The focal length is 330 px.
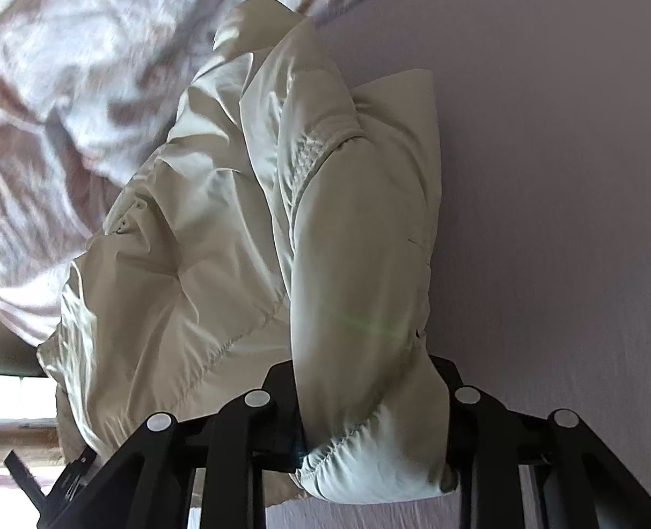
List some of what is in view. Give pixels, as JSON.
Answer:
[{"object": "jacket", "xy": [212, 225]}]

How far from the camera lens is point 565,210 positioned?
12.1 cm

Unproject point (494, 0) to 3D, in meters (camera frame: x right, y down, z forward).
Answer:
(0.105, -0.173, 0.144)

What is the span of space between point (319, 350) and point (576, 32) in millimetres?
215

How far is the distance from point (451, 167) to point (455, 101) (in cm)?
4.3

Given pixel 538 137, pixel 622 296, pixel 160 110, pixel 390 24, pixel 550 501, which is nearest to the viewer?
pixel 550 501

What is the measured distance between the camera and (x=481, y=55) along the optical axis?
0.151 m

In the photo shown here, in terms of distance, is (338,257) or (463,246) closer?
(338,257)

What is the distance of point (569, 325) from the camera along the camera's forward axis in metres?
0.115

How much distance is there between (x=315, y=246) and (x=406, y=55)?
0.565 feet

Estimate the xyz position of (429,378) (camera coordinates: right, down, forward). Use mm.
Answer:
(24, 28, 73)

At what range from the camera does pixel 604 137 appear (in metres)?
0.109

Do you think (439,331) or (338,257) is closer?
(338,257)

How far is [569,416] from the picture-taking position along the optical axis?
5.9 centimetres

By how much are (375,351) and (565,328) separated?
102 millimetres

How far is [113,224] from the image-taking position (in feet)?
0.610

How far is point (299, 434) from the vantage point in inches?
2.86

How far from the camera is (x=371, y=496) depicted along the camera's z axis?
6.7cm
